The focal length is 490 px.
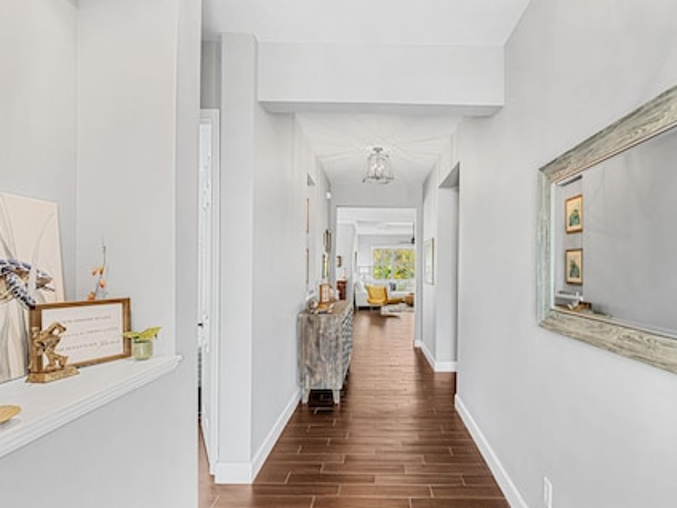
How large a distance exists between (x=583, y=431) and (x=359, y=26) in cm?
232

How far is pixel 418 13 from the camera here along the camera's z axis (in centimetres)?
258

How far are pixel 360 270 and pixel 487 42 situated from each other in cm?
1405

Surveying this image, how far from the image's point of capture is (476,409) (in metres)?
3.46

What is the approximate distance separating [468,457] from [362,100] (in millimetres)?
2402

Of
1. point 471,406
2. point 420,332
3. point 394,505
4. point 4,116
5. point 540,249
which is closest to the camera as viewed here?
point 4,116

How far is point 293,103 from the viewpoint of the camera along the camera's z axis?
9.96 feet

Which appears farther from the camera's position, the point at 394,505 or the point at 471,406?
the point at 471,406

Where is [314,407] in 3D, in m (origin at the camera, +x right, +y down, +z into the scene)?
(-0.20, 1.39, 4.38)

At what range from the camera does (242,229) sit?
116 inches

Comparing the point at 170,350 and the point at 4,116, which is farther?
the point at 170,350

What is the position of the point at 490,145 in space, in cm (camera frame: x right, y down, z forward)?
(101, -72, 315)

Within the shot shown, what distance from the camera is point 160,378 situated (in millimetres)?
1734

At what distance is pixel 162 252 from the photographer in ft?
5.80

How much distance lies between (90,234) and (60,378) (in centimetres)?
55

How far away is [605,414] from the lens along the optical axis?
59.1 inches

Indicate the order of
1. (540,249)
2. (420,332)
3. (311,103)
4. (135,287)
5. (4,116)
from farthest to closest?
(420,332)
(311,103)
(540,249)
(135,287)
(4,116)

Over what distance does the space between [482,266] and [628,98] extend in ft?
6.52

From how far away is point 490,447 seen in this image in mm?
2958

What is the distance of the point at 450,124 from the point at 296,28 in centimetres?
202

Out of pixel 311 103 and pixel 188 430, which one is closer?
pixel 188 430

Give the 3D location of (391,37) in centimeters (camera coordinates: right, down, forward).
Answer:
(32, -125, 284)

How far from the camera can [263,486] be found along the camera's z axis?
9.32 feet
